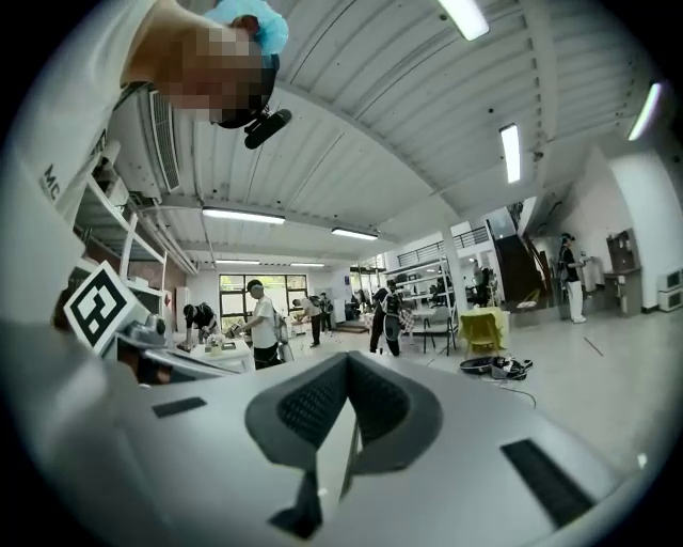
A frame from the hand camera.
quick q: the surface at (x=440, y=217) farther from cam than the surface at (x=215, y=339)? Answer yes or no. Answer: yes
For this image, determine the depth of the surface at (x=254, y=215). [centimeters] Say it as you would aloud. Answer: two hundred five centimetres
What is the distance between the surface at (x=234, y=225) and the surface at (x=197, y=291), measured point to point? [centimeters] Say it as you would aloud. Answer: three hundred ten centimetres
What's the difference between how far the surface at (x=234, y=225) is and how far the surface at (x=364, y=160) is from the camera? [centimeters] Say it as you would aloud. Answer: ninety-nine centimetres
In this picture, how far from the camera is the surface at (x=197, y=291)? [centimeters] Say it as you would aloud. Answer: four hundred centimetres
